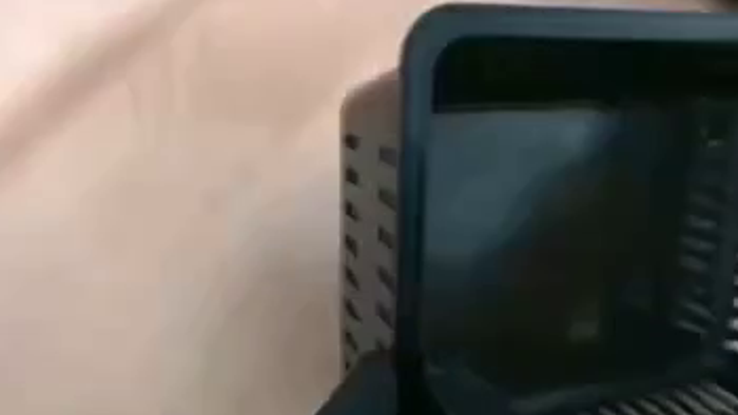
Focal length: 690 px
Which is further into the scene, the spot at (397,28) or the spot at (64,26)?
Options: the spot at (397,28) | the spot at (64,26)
the spot at (397,28)

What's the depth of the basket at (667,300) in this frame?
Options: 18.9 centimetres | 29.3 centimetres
18.9 centimetres

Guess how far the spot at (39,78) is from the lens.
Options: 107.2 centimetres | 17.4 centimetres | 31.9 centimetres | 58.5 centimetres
17.4 centimetres

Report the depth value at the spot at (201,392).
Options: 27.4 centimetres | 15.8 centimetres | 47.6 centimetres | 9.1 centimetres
15.8 centimetres

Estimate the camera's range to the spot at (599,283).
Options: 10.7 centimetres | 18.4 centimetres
18.4 centimetres

